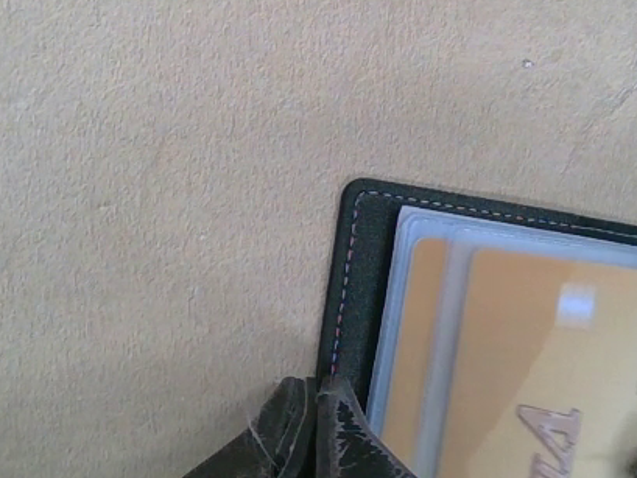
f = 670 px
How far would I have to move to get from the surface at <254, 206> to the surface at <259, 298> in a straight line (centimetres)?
2.0cm.
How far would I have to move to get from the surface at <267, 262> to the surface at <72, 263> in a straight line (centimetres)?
4.0cm.
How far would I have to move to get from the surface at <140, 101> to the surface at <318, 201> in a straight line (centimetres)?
4.2cm.
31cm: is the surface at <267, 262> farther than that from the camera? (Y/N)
N.
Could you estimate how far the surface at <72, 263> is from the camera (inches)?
5.4in.
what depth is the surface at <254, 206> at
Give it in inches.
5.7in.
